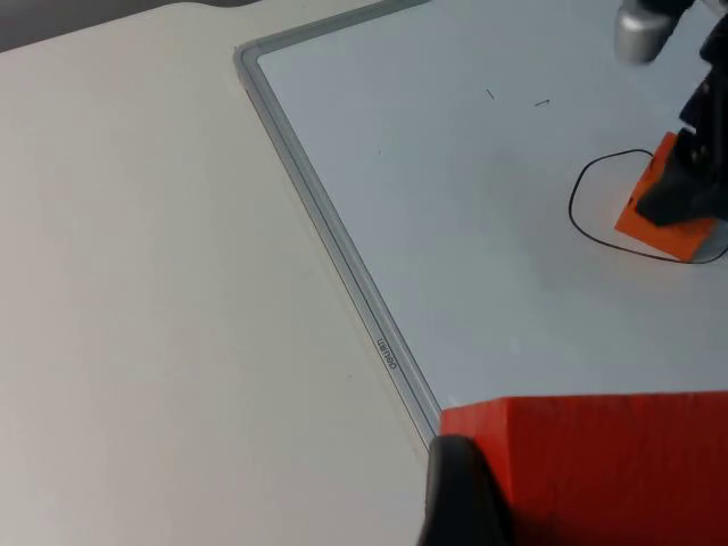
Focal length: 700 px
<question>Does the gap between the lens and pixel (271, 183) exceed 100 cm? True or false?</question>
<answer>false</answer>
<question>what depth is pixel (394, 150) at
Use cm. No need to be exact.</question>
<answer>About 51 cm.</answer>
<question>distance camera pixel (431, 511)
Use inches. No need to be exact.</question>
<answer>Roughly 3 in from the viewpoint.</answer>
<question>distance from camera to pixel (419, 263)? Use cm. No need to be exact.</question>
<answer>Estimated at 46 cm.</answer>
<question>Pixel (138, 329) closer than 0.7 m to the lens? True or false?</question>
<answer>true</answer>
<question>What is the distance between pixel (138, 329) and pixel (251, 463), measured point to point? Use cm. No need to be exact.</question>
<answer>Approximately 12 cm.</answer>
